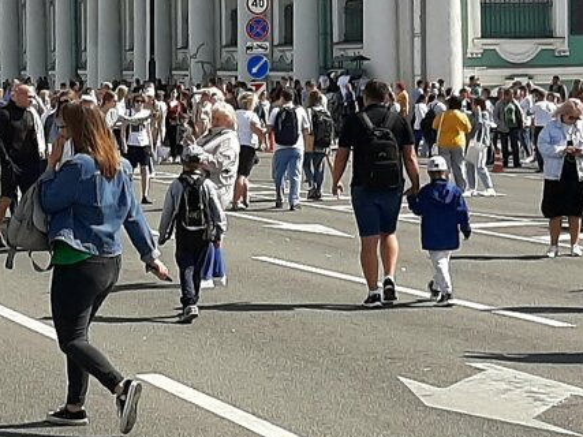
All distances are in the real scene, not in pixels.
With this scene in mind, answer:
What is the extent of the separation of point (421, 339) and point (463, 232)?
97.2 inches

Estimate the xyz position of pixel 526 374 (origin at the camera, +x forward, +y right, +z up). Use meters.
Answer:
(12.81, 1.45, -0.97)

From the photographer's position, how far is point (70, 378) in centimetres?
1081

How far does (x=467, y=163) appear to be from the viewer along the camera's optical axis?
32802 mm

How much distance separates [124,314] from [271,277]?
333cm

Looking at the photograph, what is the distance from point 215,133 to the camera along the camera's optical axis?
2064cm

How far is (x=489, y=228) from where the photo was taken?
2549cm

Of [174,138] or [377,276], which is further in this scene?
[174,138]

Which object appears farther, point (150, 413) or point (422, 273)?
point (422, 273)

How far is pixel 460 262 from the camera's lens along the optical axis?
818 inches

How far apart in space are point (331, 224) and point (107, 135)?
15638mm

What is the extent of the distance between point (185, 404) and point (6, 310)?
515 centimetres

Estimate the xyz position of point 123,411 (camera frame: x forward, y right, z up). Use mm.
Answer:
(10357, -855, -987)

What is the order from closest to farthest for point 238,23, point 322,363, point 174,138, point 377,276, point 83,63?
point 322,363 → point 377,276 → point 174,138 → point 238,23 → point 83,63

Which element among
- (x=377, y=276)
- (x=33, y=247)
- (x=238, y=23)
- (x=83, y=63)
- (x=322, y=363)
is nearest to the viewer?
(x=33, y=247)

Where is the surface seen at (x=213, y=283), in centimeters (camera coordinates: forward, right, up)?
(1815, -69, -58)

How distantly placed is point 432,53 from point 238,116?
1679 centimetres

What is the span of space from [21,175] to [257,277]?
436 cm

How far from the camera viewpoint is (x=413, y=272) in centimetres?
1956

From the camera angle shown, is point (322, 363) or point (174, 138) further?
point (174, 138)

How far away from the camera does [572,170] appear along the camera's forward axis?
21555 millimetres

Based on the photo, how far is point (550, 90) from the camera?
150 ft

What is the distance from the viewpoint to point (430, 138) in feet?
124
